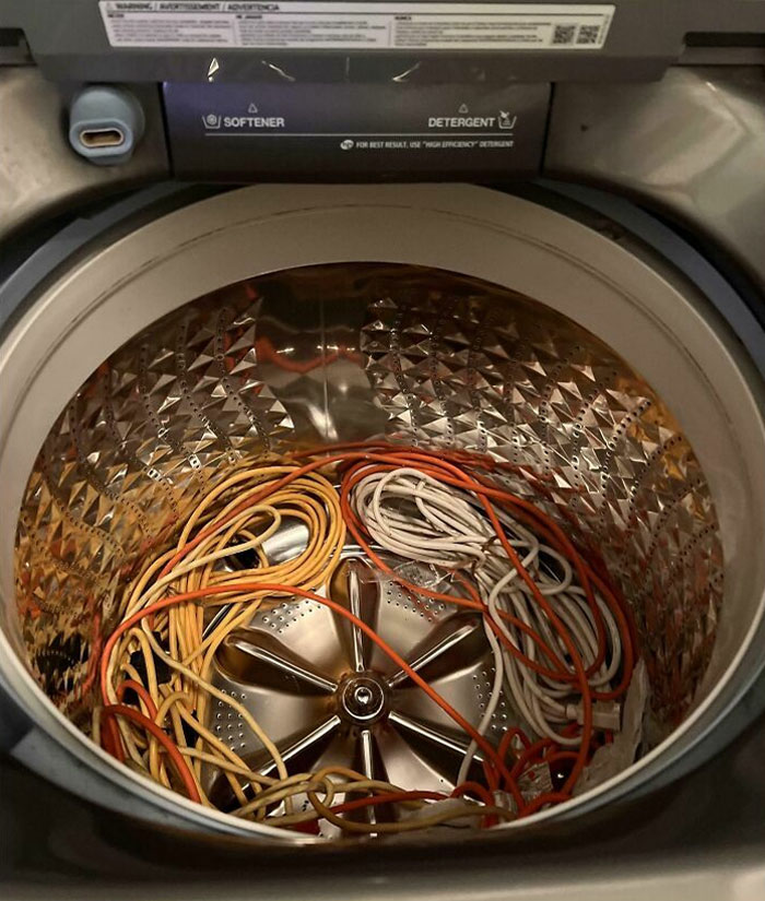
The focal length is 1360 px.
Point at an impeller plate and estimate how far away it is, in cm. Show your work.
Location: (359, 684)
Edge pixels: (212, 708), (492, 671)
Size in pixels = sqrt((492 - 212)^2 + (708 - 671)^2) = 282 px
Real size: about 25.4 cm
Depth = focal length * real size / size in pixels = 1360 * 25.4 / 282 = 122.5 cm
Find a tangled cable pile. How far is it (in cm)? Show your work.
Location: (408, 522)
Edge pixels: (106, 644), (631, 627)
Size in pixels = sqrt((631 - 106)^2 + (644 - 627)^2) = 525 px
Real size: about 46.9 cm
Depth = focal length * real size / size in pixels = 1360 * 46.9 / 525 = 121.5 cm
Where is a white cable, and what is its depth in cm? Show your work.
Location: (502, 589)
Edge pixels: (390, 471), (609, 722)
Size in pixels = sqrt((609 - 390)^2 + (722 - 471)^2) = 333 px
Real size: about 30.6 cm
Depth = focal length * real size / size in pixels = 1360 * 30.6 / 333 = 125.0 cm
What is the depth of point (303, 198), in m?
1.06
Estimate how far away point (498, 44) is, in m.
0.88
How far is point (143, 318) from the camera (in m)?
1.08
